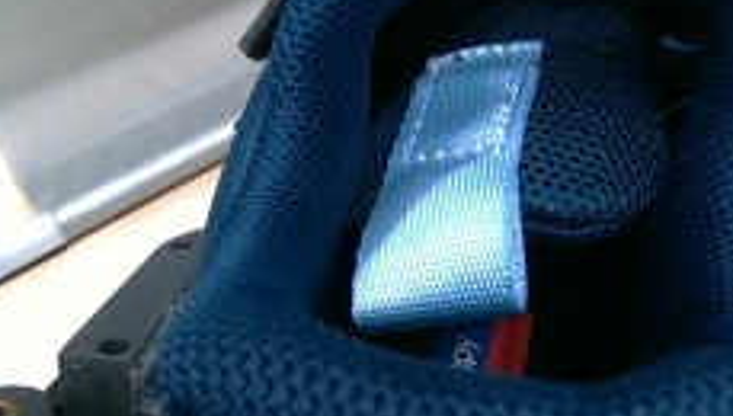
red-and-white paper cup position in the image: Not visible
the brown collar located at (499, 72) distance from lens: No brown collar in this image
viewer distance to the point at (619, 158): 0.072 m
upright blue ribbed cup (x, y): Can't see any upright blue ribbed cup
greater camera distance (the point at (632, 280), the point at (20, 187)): The point at (20, 187)
